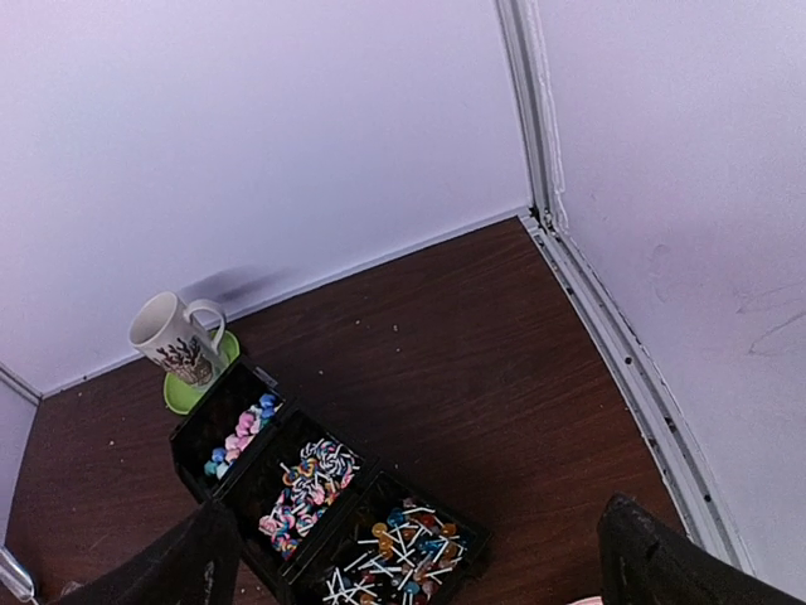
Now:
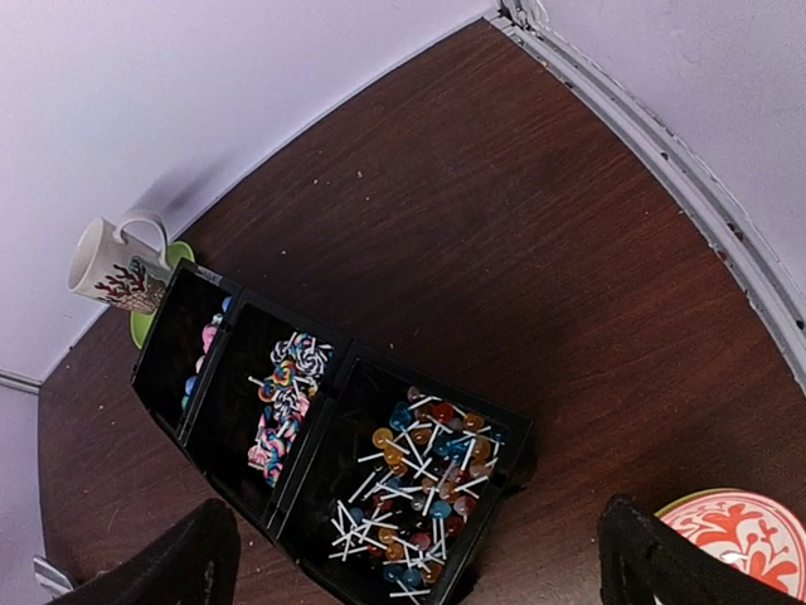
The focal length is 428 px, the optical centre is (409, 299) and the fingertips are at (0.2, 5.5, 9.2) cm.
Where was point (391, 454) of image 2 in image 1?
[384, 542]
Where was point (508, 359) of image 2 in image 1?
[480, 492]
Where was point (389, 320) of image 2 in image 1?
[398, 447]
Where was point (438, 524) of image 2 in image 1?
[408, 598]
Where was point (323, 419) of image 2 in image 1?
[347, 508]
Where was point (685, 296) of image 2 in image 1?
[616, 469]
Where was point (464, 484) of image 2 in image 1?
[433, 572]
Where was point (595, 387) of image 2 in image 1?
[538, 522]
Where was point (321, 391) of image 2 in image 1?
[349, 488]
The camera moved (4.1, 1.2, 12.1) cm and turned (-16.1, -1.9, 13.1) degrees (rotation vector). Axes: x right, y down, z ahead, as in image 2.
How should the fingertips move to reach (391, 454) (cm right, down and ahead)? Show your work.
In image 1: (384, 542)
Lens distortion: too large to triangulate
Estimated depth: about 27.9 cm
Right of the camera: about -1.2 cm
Down from the camera: about 10.5 cm
Offset = (right, down, depth) - fingertips = (-1.2, 10.5, 27.9) - (0.2, 5.5, 9.2) = (-1.4, 5.0, 18.7) cm
Is that point where the fingertips would close? no
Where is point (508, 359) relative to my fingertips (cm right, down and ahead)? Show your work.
In image 1: (480, 492)
Lens distortion: too large to triangulate
Estimated depth: about 29.3 cm
Right of the camera: about 6.9 cm
Down from the camera: about 4.2 cm
Offset = (right, down, depth) - fingertips = (6.9, 4.2, 29.3) - (0.2, 5.5, 9.2) = (6.7, -1.3, 20.1) cm
Is that point where the fingertips would close? no
